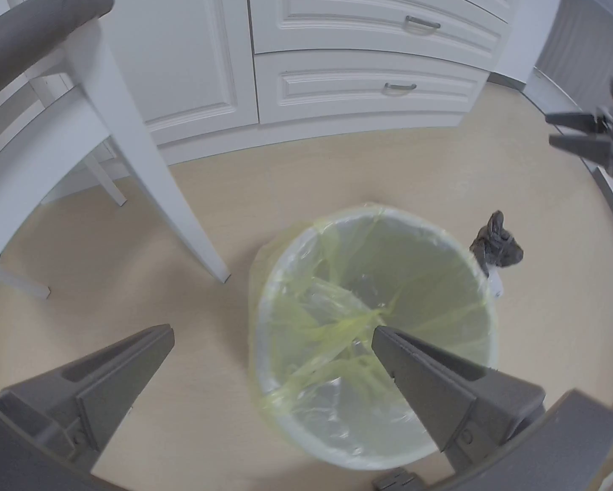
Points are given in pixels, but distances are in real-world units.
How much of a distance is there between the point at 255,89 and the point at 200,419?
67.2cm

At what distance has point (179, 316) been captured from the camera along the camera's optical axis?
0.367m

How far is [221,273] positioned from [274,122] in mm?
404

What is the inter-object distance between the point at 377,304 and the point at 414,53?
593mm

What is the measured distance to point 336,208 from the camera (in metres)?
0.510

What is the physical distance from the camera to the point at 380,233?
23.5 centimetres

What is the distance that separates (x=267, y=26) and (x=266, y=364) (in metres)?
0.516

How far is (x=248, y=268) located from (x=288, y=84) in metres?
0.422

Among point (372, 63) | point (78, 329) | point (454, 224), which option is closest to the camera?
point (78, 329)

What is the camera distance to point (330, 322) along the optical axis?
261 mm

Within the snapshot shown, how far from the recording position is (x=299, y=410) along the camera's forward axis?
5.84 inches

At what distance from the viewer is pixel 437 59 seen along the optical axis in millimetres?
438

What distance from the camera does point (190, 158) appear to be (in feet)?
1.725

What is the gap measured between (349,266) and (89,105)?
0.284 m

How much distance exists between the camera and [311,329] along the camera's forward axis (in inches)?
9.02

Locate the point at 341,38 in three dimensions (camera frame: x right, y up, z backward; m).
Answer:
(0.093, 0.431, -0.349)

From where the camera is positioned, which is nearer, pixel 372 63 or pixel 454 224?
pixel 372 63

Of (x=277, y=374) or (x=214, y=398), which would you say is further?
(x=214, y=398)

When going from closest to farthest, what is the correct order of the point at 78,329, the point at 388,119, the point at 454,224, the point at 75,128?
the point at 75,128, the point at 78,329, the point at 454,224, the point at 388,119

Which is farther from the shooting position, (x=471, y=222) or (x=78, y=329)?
(x=471, y=222)

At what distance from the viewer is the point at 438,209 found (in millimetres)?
540

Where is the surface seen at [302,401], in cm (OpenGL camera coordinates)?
(0.0, -12.3, -15.5)

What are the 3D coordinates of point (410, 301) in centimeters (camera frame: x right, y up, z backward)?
(13.7, -7.4, -27.8)
